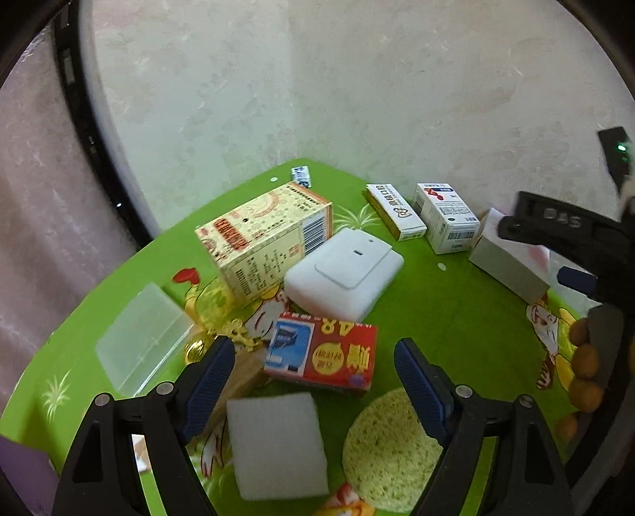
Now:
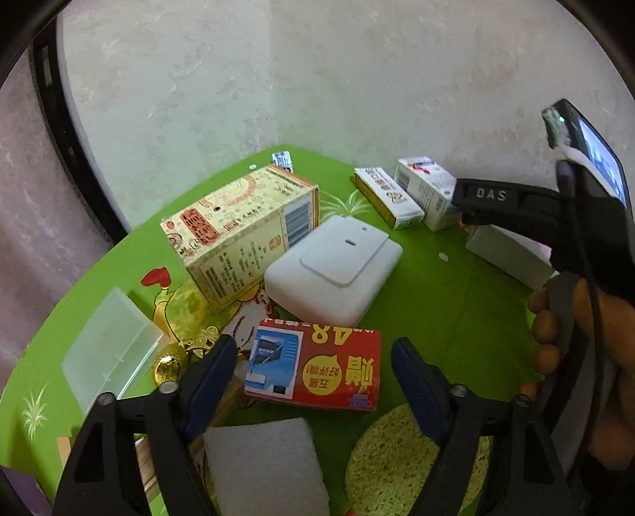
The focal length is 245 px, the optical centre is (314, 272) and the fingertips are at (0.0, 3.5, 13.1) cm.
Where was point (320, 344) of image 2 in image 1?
[328, 334]
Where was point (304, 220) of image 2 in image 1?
[319, 232]
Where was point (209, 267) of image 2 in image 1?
[239, 269]
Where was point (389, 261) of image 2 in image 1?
[391, 269]
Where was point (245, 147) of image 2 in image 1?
[266, 159]
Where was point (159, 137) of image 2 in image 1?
[189, 149]
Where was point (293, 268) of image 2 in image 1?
[308, 272]
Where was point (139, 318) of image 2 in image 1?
[174, 309]
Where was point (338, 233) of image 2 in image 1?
[348, 244]
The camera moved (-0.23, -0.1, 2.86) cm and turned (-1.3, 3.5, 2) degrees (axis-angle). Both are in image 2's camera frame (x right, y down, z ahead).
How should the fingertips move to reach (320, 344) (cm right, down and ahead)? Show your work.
In image 1: (328, 334)
Lens distortion: small
With the camera's turn undone = (328, 334) rotated by (1.3, -3.5, -2) degrees = (315, 328)
Parallax in y = 328 - 344 = -16 px
Pixels from centre = 328 - 272 = 56 px
Depth = (focal length * move down - pixels from centre * move ahead) / parallax = (245 * (-0.1) - 56 * 2.86) / (-16) = (-24.5 - 160.16) / (-16) = -184.66 / (-16) = 11.5 cm
Right of the camera = (x - centre x) * depth / focal length = (320 - 314) * 11.5 / 245 = 0.3 cm
Down from the camera = (y - centre y) * depth / focal length = (344 - 272) * 11.5 / 245 = 3.4 cm
Offset = (right, down, depth) - fingertips = (0.3, 3.4, 11.5) - (0.0, 3.5, 13.1) = (0.3, -0.1, -1.6) cm
Between the fingers? yes
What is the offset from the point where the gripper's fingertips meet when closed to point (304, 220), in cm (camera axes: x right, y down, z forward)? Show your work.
In image 1: (319, 232)
Lens distortion: small
With the camera's turn undone = (319, 232) rotated by (1.3, -3.5, -2) degrees = (303, 226)
Parallax in y = 226 - 220 = 6 px, too small to triangulate
Depth: about 16.1 cm
Right of the camera = (x - centre x) * depth / focal length = (304 - 314) * 16.1 / 245 = -0.7 cm
Down from the camera = (y - centre y) * depth / focal length = (220 - 272) * 16.1 / 245 = -3.4 cm
Offset = (right, down, depth) - fingertips = (-0.7, -3.4, 16.1) - (0.0, 3.5, 13.1) = (-0.7, -6.9, 3.0) cm
Between the fingers? no
